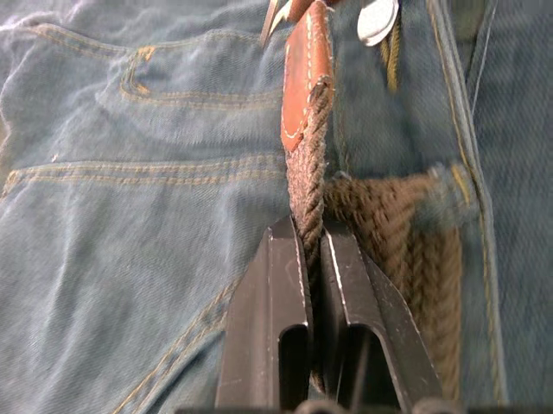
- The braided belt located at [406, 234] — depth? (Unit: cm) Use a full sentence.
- The braided belt located at [406, 234] is at a depth of 9.0 cm.
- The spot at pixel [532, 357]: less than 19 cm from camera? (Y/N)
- Y
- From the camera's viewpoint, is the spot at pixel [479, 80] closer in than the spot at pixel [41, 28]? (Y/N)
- Y
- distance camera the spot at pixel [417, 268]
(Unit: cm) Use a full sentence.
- The range from the camera to the spot at pixel [417, 268] is 8.9 cm.
